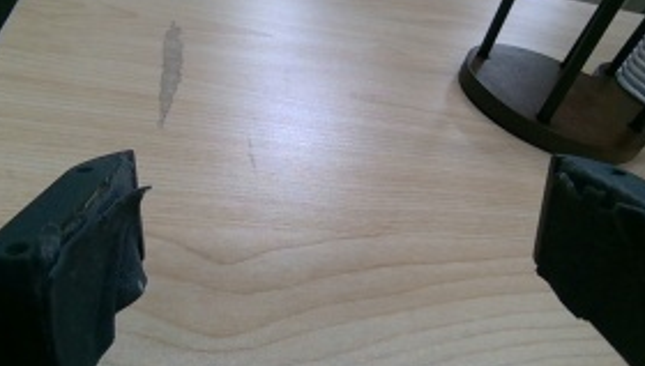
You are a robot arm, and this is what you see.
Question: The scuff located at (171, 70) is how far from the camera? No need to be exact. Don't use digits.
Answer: Two hundred twenty-two millimetres.

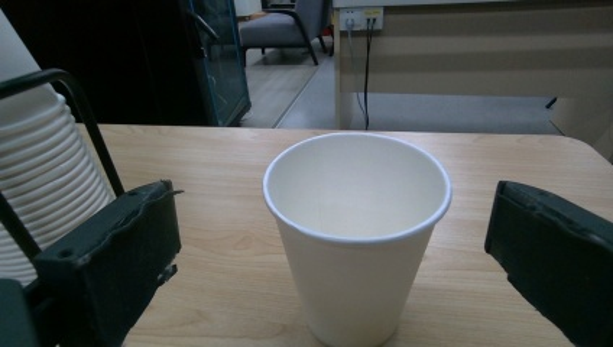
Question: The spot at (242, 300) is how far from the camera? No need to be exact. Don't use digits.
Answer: One hundred eighty-six millimetres.

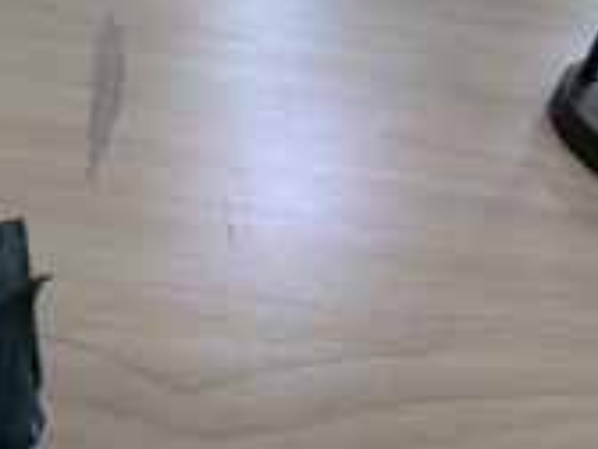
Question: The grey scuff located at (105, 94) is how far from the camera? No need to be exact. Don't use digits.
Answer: Two hundred twenty-six millimetres.

